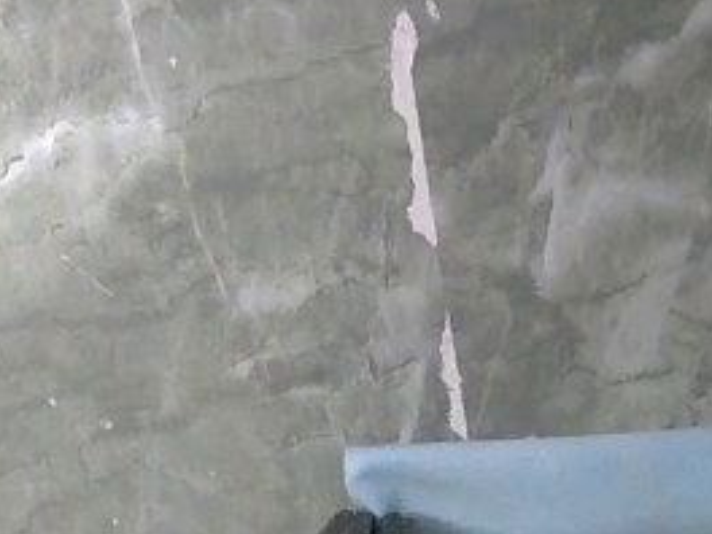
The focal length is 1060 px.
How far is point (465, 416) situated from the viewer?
14.9 cm

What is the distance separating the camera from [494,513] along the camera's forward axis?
146 millimetres

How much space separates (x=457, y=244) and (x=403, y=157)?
14 millimetres

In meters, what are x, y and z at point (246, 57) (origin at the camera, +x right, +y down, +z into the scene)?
(-0.014, -0.028, 0.149)

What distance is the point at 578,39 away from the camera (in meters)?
0.145

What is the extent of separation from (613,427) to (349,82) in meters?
0.060

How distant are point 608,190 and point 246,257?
0.051 meters

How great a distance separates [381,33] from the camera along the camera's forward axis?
14.7 centimetres

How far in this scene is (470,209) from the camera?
148mm

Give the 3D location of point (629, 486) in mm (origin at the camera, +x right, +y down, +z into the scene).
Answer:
(39, 31, 145)

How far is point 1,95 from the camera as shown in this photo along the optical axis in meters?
0.151

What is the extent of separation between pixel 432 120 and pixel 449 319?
2.7cm

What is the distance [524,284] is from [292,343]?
0.034 meters

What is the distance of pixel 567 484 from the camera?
0.145 m

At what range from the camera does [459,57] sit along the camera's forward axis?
0.481 ft

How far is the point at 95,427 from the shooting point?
15.3 centimetres

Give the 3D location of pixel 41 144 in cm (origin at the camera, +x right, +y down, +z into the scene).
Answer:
(-4.3, -1.6, 15.1)
